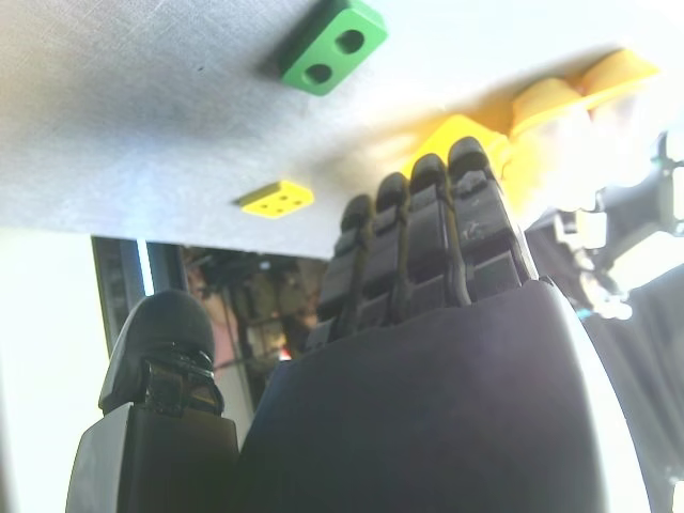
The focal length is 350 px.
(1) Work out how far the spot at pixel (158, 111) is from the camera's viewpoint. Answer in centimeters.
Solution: 15.0 cm
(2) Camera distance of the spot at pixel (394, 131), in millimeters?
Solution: 219 mm
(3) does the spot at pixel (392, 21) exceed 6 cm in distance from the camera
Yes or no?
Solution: Yes
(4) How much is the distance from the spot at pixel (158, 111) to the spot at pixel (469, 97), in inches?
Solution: 6.4 in
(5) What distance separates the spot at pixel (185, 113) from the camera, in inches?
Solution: 6.2 in
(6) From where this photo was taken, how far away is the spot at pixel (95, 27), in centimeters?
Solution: 10.7 cm
